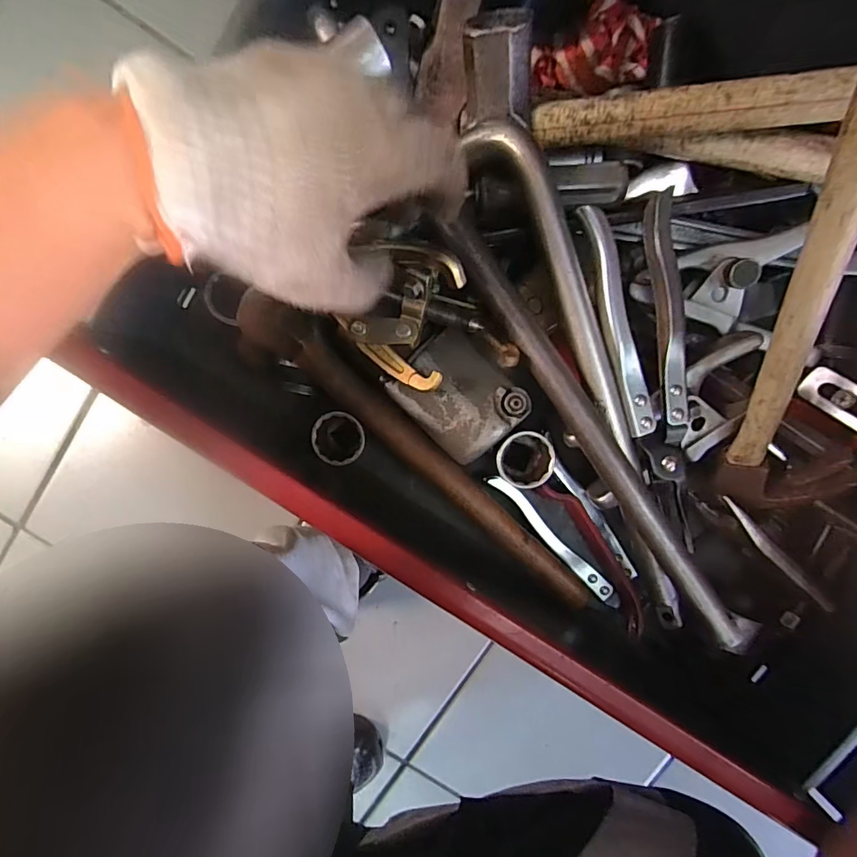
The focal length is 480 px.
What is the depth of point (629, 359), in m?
0.32
